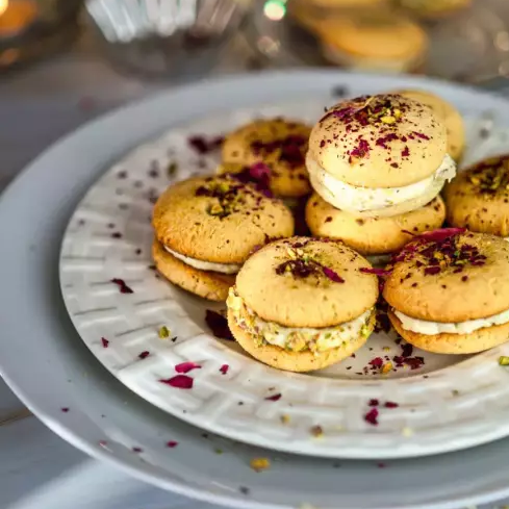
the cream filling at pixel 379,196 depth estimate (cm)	56
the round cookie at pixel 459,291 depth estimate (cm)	52
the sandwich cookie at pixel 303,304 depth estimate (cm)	52
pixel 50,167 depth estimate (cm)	63
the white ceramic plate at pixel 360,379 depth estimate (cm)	53
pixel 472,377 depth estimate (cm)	53
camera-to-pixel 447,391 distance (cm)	52
